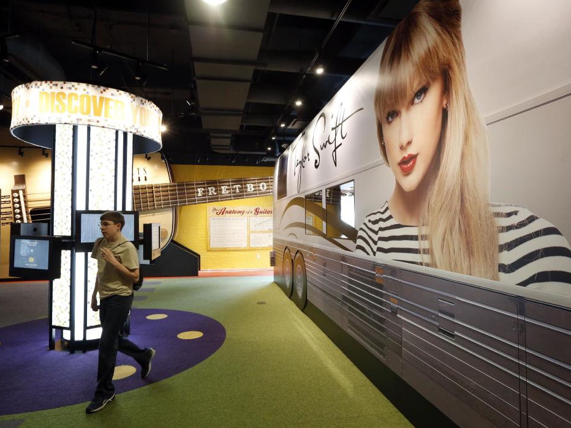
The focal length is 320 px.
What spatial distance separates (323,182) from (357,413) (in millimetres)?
2318

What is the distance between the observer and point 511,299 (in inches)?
53.4

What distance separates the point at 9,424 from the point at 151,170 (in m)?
6.36

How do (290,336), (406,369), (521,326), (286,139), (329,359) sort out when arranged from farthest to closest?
(286,139) > (290,336) > (329,359) > (406,369) > (521,326)

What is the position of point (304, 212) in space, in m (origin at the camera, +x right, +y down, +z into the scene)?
(0.27, -0.03, 4.56)

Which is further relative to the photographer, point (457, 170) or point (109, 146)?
point (109, 146)

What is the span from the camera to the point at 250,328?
13.3 feet

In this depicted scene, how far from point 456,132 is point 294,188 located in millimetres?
3481

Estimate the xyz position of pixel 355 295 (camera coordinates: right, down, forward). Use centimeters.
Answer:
(65, 75, 293)

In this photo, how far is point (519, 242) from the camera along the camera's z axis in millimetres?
1316

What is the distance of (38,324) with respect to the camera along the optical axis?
435cm

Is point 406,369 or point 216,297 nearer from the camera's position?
point 406,369

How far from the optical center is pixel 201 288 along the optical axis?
6.67 metres

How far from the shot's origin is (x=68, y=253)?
136 inches

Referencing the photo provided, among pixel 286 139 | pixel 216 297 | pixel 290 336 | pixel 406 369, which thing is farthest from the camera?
pixel 286 139

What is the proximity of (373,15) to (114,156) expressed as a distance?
3.29 m

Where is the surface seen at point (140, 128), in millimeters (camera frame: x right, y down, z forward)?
(-1646, -968, 3625)

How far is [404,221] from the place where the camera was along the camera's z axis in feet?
6.99

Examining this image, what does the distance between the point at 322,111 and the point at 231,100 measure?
5.40ft

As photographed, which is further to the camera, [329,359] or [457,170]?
[329,359]

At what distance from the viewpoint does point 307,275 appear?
14.4 ft

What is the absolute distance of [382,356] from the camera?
7.99 ft

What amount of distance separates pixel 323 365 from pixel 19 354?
124 inches
